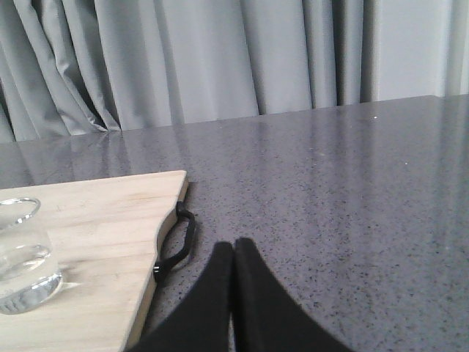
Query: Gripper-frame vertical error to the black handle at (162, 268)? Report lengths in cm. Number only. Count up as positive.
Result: -9.3
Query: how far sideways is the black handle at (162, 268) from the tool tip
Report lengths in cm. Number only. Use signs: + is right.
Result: -5.5
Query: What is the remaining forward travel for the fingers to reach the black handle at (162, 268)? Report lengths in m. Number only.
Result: 0.127
